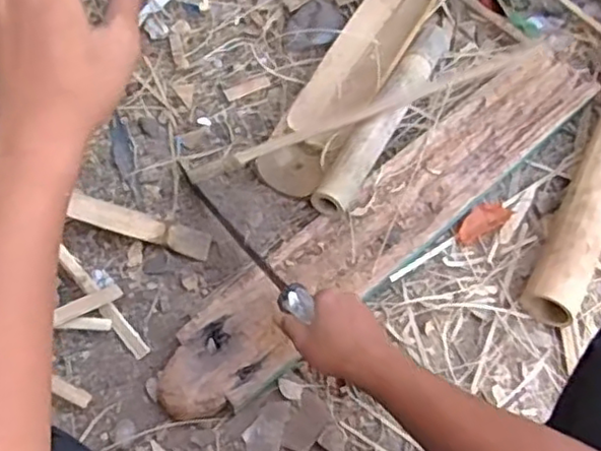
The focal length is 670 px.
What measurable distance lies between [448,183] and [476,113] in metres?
0.119

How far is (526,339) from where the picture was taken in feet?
2.651

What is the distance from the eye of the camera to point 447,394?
1.582 feet

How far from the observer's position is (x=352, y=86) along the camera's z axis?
909 mm

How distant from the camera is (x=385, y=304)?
82.2cm

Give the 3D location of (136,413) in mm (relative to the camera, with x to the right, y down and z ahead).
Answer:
(-185, 212, 742)

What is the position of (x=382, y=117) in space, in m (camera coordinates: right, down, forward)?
(0.105, -0.139, 0.865)

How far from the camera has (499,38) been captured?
1004 mm

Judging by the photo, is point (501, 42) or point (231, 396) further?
point (501, 42)

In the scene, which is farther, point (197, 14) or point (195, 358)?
point (197, 14)

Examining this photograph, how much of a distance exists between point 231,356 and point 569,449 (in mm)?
400

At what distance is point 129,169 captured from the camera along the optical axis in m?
0.874

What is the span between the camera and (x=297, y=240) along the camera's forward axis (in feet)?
2.664

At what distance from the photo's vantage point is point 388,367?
0.533 meters

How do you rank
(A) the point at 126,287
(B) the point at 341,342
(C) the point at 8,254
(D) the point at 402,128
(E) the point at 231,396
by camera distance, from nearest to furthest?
(C) the point at 8,254 < (B) the point at 341,342 < (E) the point at 231,396 < (A) the point at 126,287 < (D) the point at 402,128

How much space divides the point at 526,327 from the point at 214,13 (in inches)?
24.47

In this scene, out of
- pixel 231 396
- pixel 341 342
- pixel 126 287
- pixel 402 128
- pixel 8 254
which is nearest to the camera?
pixel 8 254

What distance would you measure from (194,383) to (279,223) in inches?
9.39

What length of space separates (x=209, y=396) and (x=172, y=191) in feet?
0.911

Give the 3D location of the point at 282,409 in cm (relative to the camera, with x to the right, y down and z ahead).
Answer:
(-2.0, 20.6, 74.3)

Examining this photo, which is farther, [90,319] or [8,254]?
[90,319]

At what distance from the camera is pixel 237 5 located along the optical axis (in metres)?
1.005

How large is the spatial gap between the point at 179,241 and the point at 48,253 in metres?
0.506
